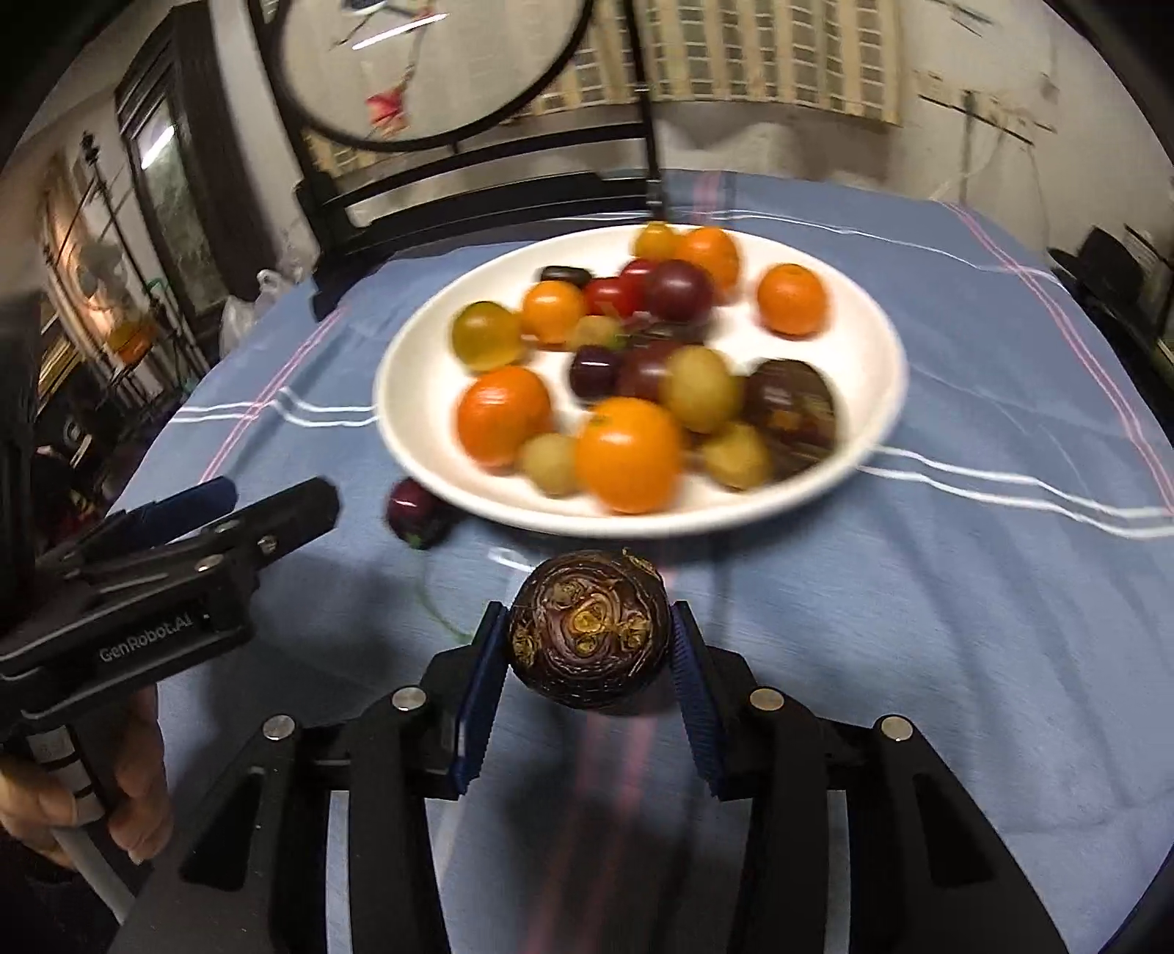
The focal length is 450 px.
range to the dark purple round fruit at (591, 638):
4.1in.
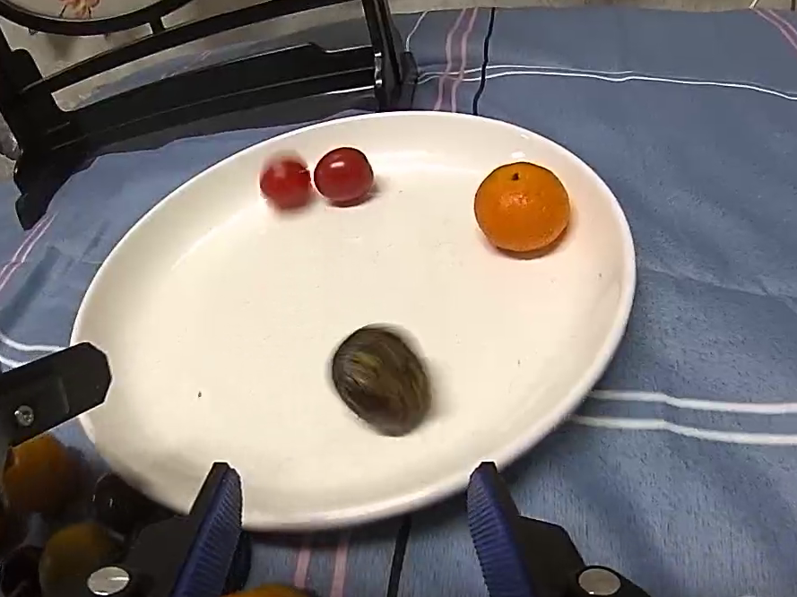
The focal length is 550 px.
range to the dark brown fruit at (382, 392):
7.1in.
